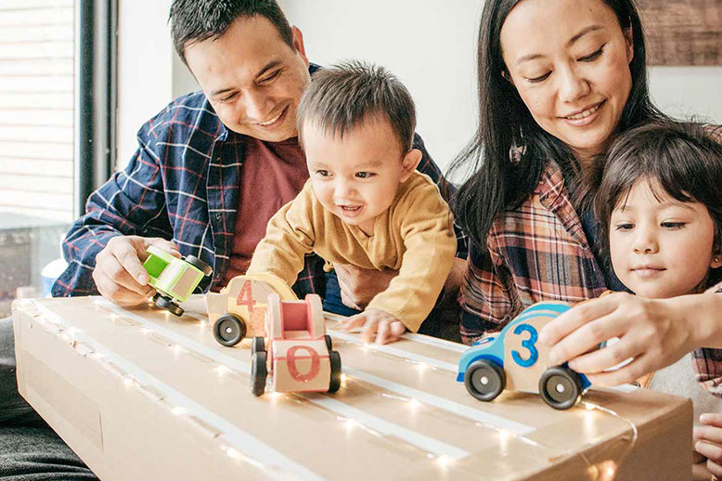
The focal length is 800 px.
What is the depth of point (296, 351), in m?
0.768
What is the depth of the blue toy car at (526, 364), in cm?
74.2
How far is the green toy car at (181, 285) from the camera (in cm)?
111.6
